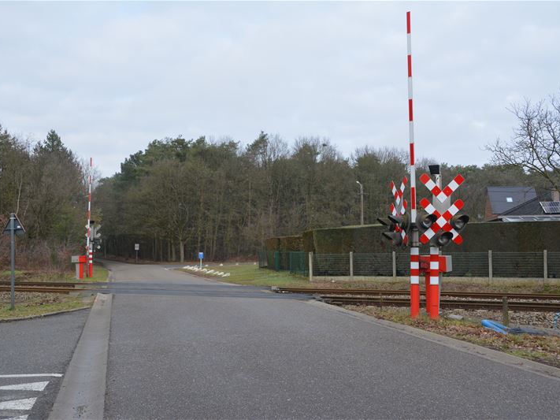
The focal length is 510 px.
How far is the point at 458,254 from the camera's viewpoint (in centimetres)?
2463

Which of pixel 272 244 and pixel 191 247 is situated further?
pixel 191 247

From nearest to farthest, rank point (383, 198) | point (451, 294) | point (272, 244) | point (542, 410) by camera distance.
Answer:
point (542, 410)
point (451, 294)
point (272, 244)
point (383, 198)

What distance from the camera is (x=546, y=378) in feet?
19.7

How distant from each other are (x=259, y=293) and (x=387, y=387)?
46.6 ft

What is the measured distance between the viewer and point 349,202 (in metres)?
58.6

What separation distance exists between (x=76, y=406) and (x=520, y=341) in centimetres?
719

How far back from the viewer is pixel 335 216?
57.9 m

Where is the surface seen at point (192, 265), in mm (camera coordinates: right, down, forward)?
(-9694, 6114, 56556)

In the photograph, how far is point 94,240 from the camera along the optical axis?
36178mm

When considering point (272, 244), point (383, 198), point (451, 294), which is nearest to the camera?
point (451, 294)

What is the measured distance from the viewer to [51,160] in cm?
4364

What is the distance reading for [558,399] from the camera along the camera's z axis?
5.20 meters

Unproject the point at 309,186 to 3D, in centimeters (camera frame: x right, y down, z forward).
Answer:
(350, -284, 6119)

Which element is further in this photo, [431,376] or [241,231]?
[241,231]

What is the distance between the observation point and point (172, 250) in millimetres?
65678

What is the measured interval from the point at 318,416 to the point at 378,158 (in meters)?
60.2

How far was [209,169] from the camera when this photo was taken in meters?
65.2

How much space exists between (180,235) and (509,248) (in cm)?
4498

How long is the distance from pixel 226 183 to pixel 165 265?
499 inches

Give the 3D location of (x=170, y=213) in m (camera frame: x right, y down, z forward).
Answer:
(-13.19, 0.47, 61.43)

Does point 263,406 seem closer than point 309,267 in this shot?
Yes

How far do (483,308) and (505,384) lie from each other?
33.5ft
